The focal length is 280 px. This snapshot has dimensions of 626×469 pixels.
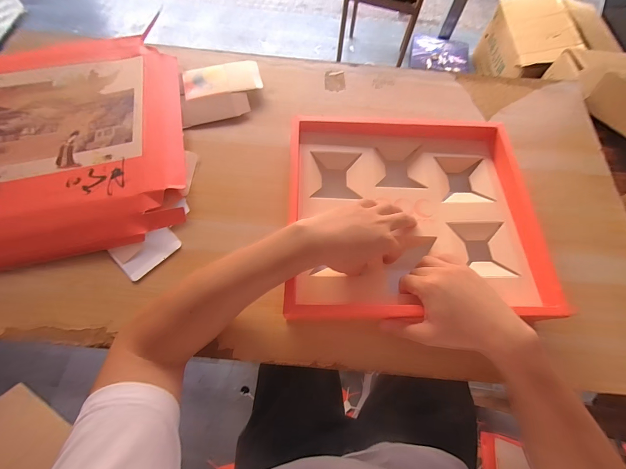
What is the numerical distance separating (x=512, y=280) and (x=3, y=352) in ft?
4.78

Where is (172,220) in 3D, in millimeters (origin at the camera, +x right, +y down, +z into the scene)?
(-221, -21, 436)

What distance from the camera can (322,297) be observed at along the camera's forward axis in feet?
1.24

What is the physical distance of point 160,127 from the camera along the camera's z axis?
0.48m

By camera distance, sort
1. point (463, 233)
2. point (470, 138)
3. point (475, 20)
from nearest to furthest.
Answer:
point (463, 233)
point (470, 138)
point (475, 20)

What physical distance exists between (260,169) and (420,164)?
272mm

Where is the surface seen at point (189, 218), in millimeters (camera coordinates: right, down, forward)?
(-196, -25, 441)

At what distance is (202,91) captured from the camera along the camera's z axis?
52.8cm

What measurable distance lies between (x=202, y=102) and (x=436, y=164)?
440 millimetres

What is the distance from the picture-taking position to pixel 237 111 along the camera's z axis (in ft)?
1.71

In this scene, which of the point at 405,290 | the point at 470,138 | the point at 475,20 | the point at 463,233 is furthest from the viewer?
the point at 475,20

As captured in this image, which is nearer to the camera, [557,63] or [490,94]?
[490,94]

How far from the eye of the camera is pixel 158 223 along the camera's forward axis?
431mm

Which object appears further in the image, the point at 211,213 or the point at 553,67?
the point at 553,67

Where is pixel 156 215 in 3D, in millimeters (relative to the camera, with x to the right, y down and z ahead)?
(-242, -30, 429)

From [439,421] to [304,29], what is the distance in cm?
219.7

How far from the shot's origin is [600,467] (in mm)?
273

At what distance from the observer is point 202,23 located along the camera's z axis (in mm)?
1788

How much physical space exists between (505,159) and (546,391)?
0.33m

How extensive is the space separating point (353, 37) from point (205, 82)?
1.65m

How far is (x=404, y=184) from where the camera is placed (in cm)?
45.3

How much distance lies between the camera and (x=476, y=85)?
1.915 feet

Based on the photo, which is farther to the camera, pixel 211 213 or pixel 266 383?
pixel 266 383
